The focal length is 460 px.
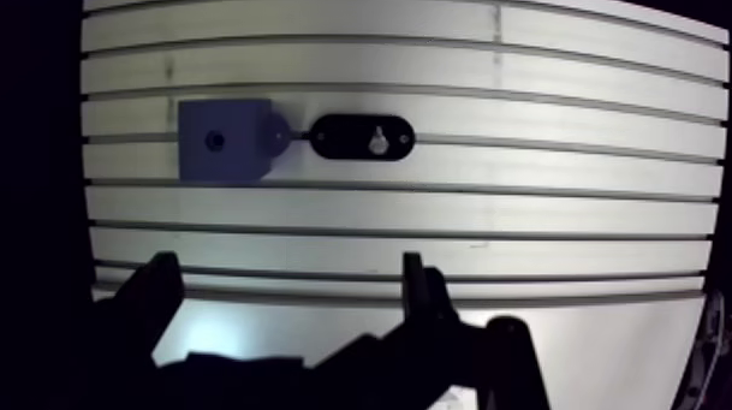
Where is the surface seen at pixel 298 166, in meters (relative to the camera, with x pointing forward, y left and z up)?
(0.472, 0.069, 0.040)

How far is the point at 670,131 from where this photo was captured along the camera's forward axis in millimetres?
456

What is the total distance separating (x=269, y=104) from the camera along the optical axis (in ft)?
1.48

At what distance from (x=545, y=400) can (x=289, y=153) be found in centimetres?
41.0

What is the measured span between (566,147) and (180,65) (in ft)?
1.40

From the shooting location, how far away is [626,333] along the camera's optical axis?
0.50 metres

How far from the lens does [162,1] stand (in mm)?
438

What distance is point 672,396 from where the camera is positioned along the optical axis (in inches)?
20.38

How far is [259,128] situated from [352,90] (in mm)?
109

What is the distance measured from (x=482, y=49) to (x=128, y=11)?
39.4 cm

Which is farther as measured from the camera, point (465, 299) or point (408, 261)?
point (465, 299)

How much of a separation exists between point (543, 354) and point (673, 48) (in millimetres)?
402

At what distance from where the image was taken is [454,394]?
1.673 ft

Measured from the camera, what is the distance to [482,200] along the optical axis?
477 millimetres

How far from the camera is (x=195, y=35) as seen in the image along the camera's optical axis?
0.44 meters

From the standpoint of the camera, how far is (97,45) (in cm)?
44.3

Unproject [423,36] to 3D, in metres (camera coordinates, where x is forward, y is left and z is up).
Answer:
(0.444, -0.058, 0.171)

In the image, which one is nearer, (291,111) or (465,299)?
(291,111)

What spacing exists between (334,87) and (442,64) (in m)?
0.11

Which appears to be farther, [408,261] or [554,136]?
[554,136]

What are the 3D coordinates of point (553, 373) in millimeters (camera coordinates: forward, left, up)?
(508, -231, -207)
